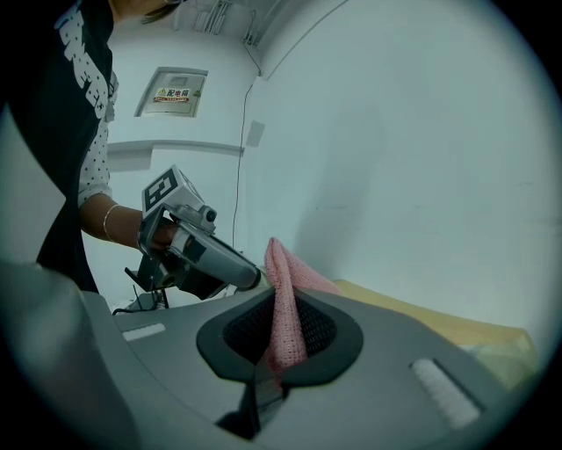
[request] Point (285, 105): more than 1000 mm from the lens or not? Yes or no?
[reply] no
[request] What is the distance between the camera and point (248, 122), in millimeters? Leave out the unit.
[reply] 853
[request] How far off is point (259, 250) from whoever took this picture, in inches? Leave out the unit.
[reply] 37
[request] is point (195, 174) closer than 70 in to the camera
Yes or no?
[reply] yes
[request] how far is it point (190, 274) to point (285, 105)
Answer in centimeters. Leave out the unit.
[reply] 91
